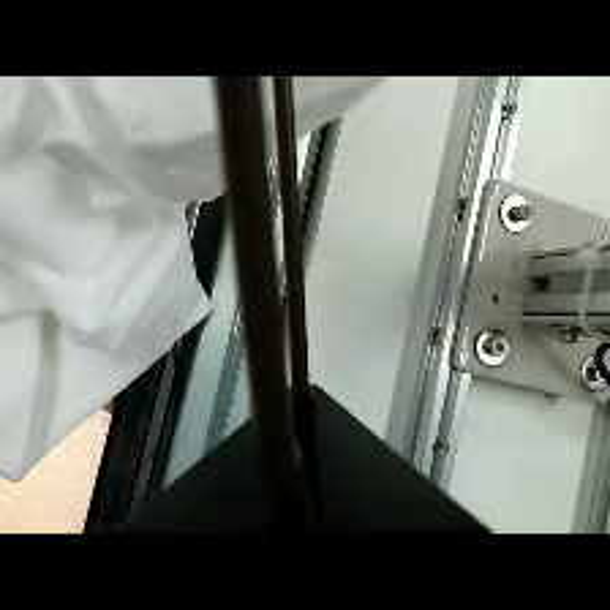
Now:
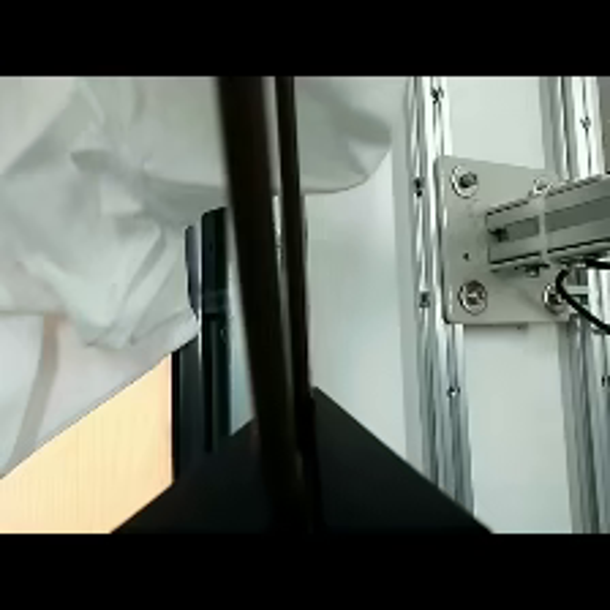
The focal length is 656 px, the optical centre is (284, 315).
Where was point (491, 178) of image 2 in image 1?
[551, 218]
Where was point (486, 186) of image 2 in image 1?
[541, 225]
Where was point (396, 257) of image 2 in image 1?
[414, 281]
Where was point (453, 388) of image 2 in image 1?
[442, 444]
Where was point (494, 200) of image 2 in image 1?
[547, 243]
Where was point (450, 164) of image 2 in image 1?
[504, 191]
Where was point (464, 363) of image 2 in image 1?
[462, 419]
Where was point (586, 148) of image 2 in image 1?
out of view
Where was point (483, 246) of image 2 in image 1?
[519, 292]
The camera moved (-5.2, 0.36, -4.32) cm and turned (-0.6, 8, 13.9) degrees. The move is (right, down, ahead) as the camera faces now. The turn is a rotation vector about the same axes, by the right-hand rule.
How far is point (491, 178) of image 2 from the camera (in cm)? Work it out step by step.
Same point in image 1: (551, 218)
Lens distortion: small
Without the rotation = (551, 218) rotated by (0.6, -8, -13.9) degrees = (421, 167)
Parallax in x = 421 − 491 = -70 px
Pixels from centre = 421 − 284 = 137 px
Depth = (focal length × move right − pixels from centre × move ahead) / parallax = (656 × (-5.2) − 137 × (-4.32)) / (-70) = (-3411.2 − (-591.84)) / (-70) = -2819.36 / (-70) = 40.3 cm
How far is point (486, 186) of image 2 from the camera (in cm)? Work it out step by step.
Same point in image 1: (541, 225)
Lens distortion: small
Without the rotation = (541, 225) rotated by (0.6, -8, -13.9) degrees = (413, 176)
Parallax in x = 413 − 486 = -73 px
Pixels from centre = 413 − 284 = 129 px
Depth = (focal length × move right − pixels from centre × move ahead) / parallax = (656 × (-5.2) − 129 × (-4.32)) / (-73) = (-3411.2 − (-557.28)) / (-73) = -2853.92 / (-73) = 39.1 cm
